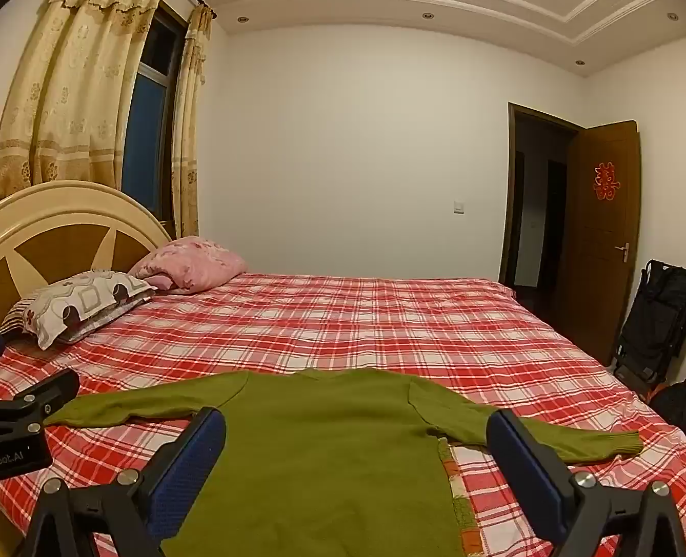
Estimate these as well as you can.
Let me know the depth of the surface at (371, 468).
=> around 37.0 cm
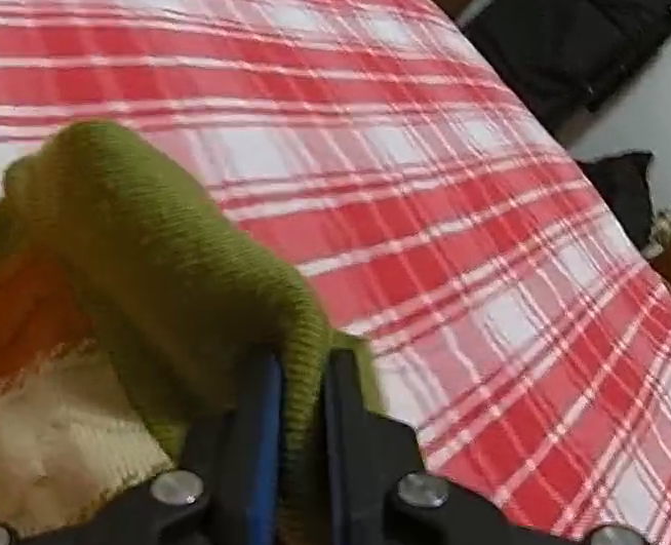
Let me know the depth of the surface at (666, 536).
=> around 38.2 cm
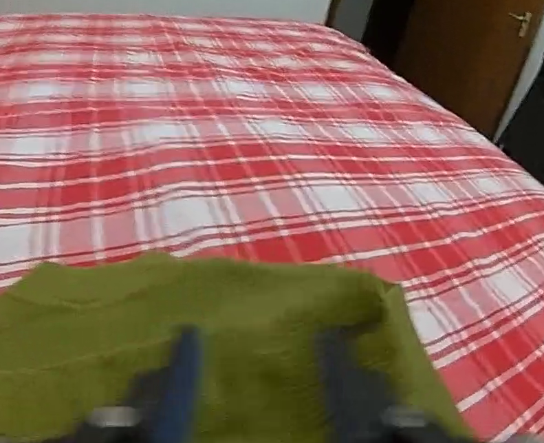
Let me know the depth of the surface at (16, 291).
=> around 26.2 cm
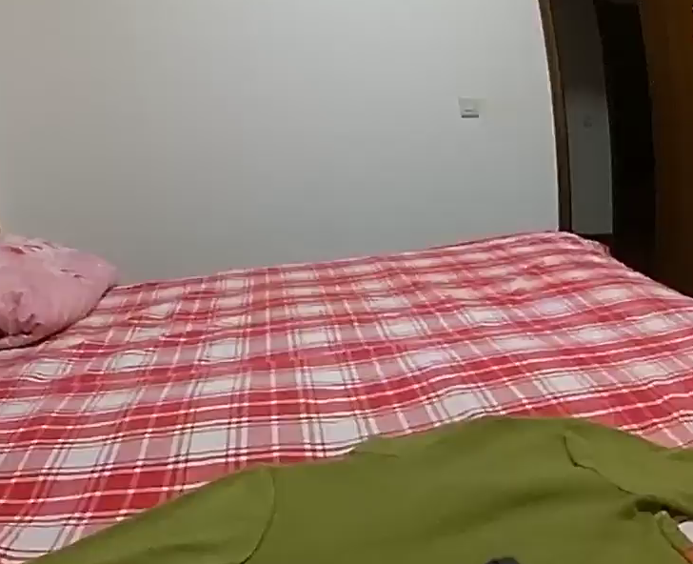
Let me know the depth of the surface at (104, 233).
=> around 220.4 cm
